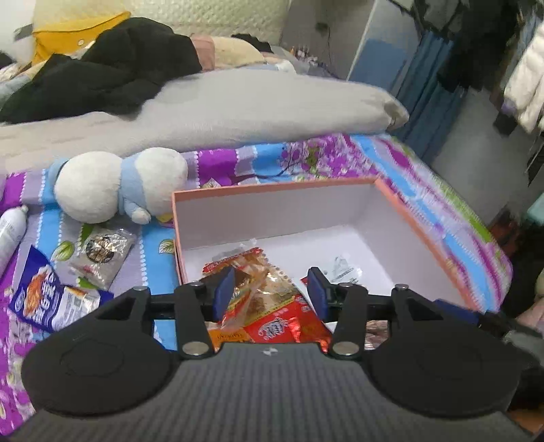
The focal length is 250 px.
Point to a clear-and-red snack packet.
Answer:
(262,282)

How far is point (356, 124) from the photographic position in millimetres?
750

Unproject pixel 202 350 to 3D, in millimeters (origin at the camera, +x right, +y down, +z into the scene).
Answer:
(-19, 36, 59)

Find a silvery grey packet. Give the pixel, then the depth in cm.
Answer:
(102, 255), 29.7 cm

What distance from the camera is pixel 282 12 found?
143.8 centimetres

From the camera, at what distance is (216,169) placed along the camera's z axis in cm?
45.8

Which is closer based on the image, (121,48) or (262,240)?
(262,240)

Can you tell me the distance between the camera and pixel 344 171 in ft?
1.998

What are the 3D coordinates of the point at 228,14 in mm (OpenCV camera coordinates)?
(-292, -1326, 1300)

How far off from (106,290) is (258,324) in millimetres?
197

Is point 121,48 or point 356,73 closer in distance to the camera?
point 121,48

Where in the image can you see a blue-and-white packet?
[44, 292]

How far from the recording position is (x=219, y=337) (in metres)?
0.249

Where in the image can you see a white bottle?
[12, 235]

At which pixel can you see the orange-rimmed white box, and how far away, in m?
(391, 238), 0.393 m

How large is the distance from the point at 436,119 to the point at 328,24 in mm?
1218

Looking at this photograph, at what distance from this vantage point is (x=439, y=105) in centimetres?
172.1

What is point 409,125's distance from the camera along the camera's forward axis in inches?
80.56

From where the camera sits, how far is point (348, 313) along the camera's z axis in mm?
79

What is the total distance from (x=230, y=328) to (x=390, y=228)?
0.968 feet

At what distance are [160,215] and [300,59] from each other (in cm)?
182.9

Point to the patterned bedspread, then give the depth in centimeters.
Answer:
[258, 160], 49.3 centimeters

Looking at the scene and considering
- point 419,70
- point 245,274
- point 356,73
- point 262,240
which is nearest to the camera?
point 245,274
